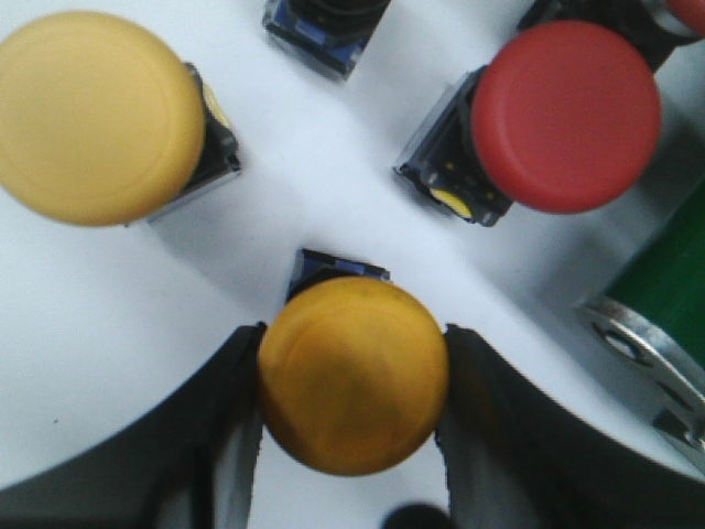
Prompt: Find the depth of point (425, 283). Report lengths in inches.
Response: 7.2in.

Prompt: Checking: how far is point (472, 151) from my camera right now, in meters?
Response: 0.129m.

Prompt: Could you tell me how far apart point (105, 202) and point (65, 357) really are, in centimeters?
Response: 9.4cm.

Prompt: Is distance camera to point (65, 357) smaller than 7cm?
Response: Nope.

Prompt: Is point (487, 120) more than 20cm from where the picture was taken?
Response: Nope.

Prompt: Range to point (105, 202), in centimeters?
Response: 9.5cm.

